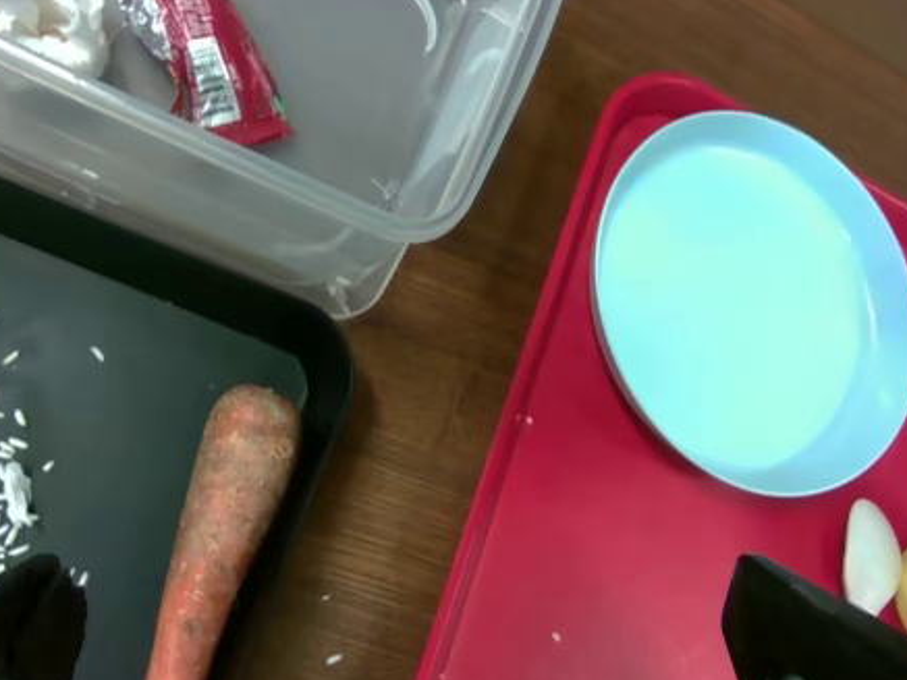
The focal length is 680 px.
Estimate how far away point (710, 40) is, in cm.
36.8
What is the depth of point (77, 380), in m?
0.25
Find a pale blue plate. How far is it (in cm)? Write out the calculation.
Pixel: (758, 299)
Opposite edges: (756, 115), (756, 494)
Apparent size = 494 - 115 = 379 px
Real size ~ 19.1 cm
Distance from the camera = focal length * real size / apparent size = 680 * 19.1 / 379 = 34.3 cm
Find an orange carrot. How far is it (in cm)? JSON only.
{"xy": [216, 527], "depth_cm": 22.6}
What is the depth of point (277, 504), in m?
0.23
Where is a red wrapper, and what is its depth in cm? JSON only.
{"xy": [206, 61], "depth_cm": 26.8}
